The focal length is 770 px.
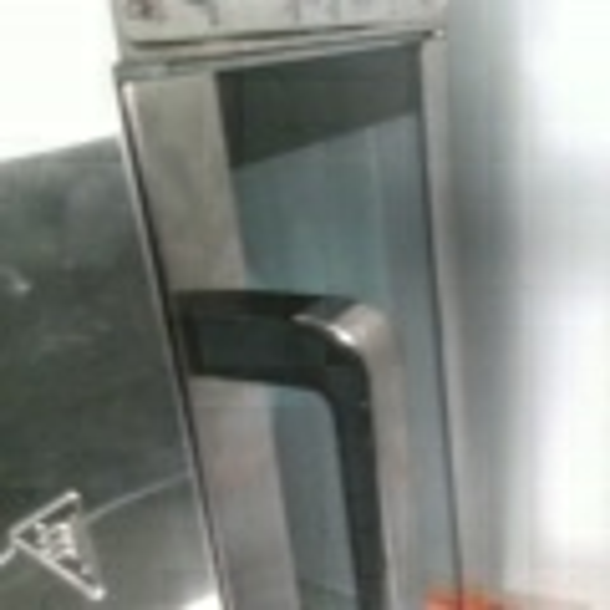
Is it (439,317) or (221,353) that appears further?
(439,317)

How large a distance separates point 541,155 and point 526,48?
46 mm

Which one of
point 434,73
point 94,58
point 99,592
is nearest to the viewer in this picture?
point 94,58

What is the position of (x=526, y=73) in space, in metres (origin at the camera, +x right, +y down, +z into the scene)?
(0.087, -0.110, 0.341)

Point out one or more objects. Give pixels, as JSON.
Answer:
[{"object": "door glass", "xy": [332, 190]}]

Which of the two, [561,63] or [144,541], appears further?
[561,63]

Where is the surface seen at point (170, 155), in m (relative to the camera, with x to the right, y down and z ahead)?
(-0.036, -0.039, 0.177)

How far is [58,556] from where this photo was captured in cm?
21.9

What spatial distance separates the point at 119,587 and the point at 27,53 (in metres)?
0.139

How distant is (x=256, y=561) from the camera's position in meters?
0.213

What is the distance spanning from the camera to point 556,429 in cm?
38.3

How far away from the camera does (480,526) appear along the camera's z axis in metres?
0.411

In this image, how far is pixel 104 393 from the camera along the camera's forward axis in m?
0.195

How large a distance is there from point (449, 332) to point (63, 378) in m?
0.204

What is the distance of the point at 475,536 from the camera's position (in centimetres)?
41.0

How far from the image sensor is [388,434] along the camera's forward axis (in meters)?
0.174

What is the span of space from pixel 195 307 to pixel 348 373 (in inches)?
1.71

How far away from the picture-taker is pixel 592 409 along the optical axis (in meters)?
0.373
